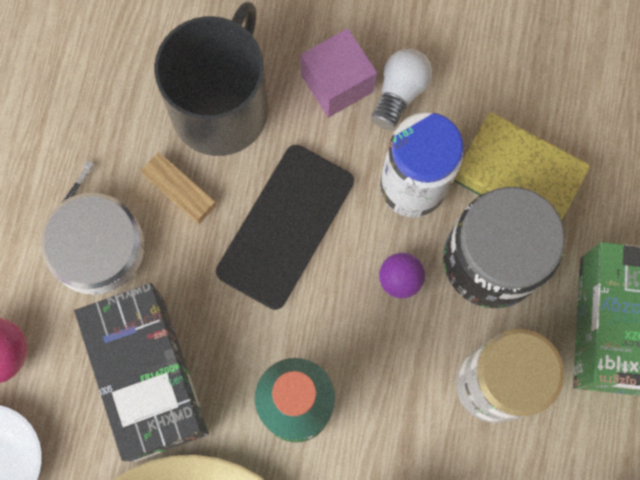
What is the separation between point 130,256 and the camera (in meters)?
0.88

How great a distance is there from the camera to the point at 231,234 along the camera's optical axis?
92.1cm

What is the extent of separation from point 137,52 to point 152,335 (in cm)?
28.4

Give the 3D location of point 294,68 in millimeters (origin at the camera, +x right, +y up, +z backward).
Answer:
(-24, 159, -956)

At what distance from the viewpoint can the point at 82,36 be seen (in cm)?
96.0

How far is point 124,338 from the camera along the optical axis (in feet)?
2.72

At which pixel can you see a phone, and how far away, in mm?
(285,227), 915 mm

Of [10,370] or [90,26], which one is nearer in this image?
[10,370]

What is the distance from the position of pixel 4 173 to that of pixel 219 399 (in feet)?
0.93

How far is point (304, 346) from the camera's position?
901 mm

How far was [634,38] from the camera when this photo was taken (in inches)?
38.05

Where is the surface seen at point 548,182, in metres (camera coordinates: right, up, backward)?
(0.201, 0.051, -0.906)

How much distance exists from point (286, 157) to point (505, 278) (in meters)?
0.23

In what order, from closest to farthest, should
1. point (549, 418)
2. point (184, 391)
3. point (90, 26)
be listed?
point (184, 391)
point (549, 418)
point (90, 26)

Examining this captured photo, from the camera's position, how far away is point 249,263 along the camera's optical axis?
0.91m

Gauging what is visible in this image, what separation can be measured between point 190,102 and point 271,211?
128mm

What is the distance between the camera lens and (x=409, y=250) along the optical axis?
92.0 centimetres

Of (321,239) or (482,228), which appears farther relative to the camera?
(321,239)
